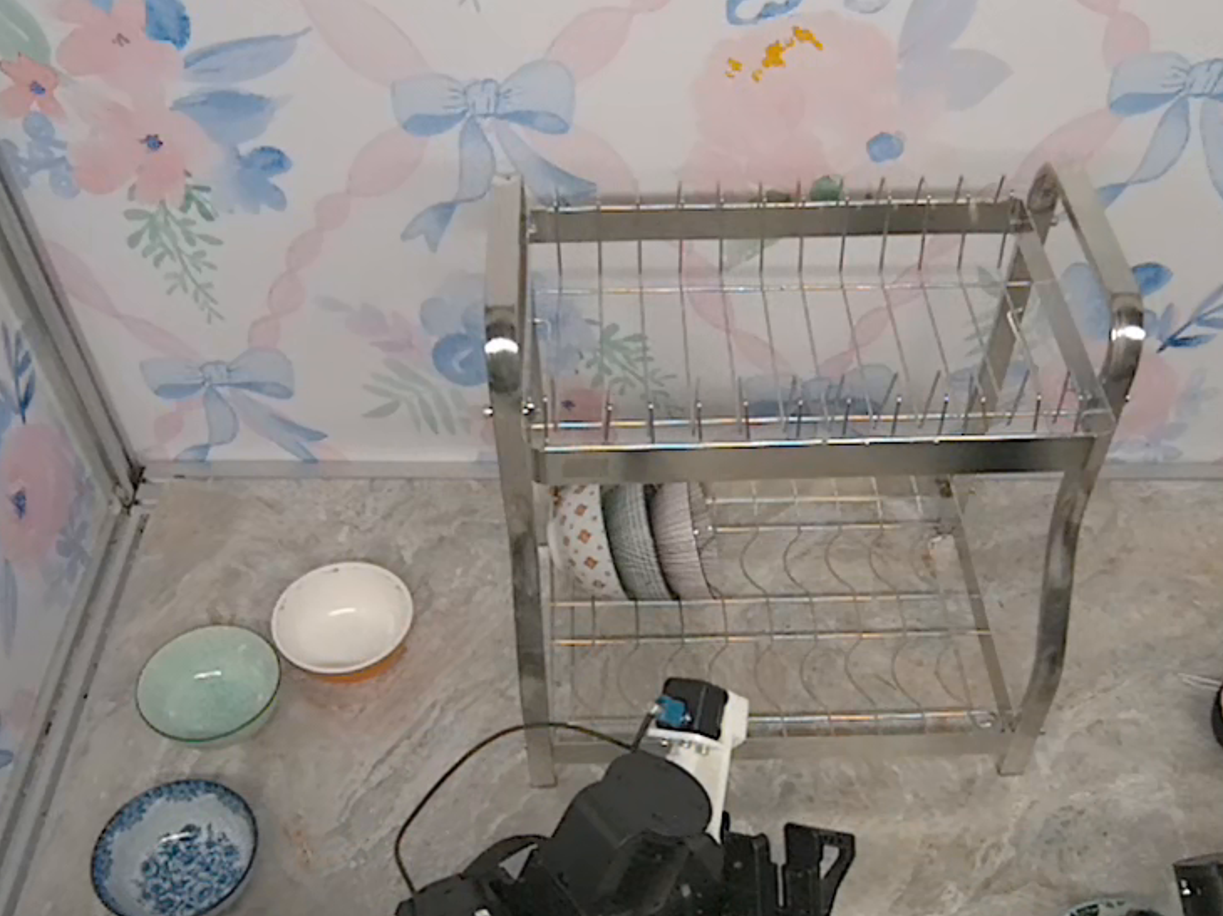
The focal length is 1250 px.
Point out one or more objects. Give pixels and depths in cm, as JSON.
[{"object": "pale green bowl", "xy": [201, 684], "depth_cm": 103.9}]
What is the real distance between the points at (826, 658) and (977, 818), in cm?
18.9
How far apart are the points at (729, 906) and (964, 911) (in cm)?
31.9
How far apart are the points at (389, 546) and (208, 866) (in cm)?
35.0
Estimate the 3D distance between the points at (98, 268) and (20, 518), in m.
0.23
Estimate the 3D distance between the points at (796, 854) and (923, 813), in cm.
33.6
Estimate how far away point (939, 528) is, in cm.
117.0
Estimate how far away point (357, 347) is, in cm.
115.6
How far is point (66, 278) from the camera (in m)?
1.10
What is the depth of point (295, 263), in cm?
109.0
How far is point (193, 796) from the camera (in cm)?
95.1
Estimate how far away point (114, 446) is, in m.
1.22
